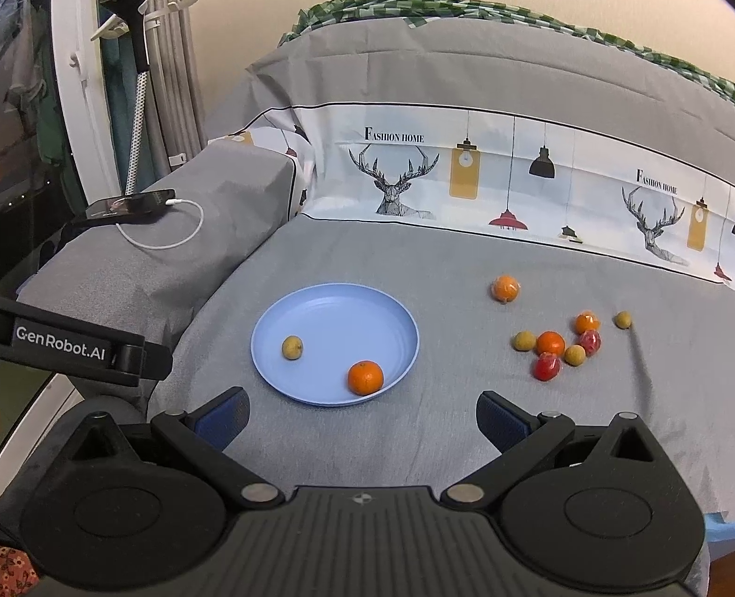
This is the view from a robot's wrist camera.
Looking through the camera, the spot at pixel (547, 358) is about 0.370 m away.
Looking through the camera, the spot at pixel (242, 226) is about 0.515 m away.
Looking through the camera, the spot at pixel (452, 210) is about 0.705 m away.
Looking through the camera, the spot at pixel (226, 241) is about 0.475 m away.
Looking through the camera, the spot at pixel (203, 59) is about 0.846 m away.
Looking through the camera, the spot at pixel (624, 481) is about 0.049 m away.
